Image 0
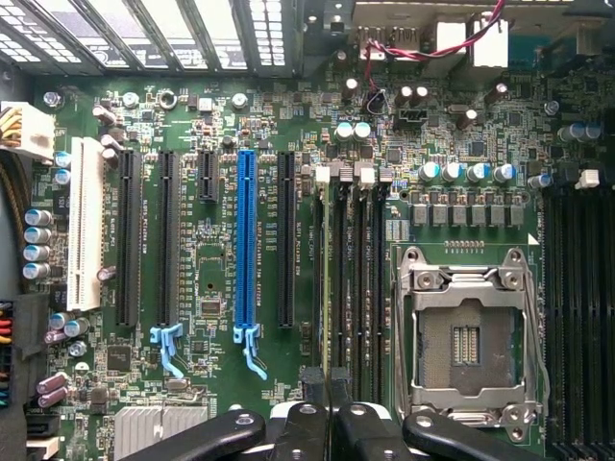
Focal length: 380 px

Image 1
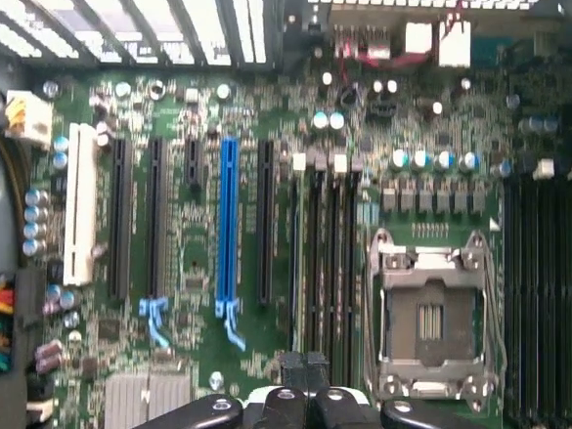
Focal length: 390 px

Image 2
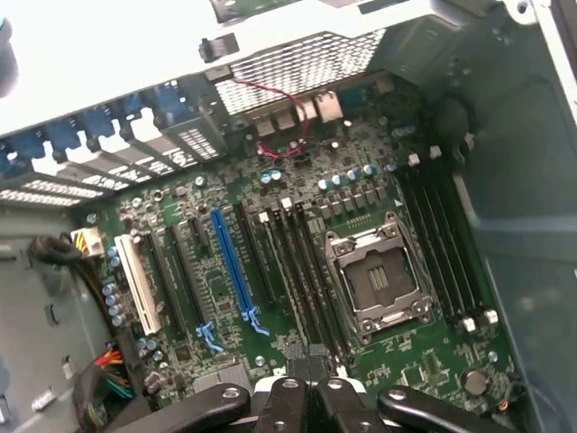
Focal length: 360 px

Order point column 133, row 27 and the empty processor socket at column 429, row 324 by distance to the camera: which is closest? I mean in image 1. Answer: Point column 133, row 27.
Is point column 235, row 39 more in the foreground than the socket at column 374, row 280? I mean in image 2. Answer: Yes.
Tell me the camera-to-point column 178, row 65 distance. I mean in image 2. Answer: The camera is 6.5 inches from point column 178, row 65.
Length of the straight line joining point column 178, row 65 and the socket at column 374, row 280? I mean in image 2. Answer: Straight line: 9.2 inches.
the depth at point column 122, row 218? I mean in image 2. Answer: The depth is 11.9 inches.
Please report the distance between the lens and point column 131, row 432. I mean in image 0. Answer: Around 7.5 inches.
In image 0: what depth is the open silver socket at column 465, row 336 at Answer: Estimated at 7.9 inches.
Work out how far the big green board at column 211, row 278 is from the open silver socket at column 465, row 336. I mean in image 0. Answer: It's about 5.5 inches.
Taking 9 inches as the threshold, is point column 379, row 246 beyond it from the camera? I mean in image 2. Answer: Yes.
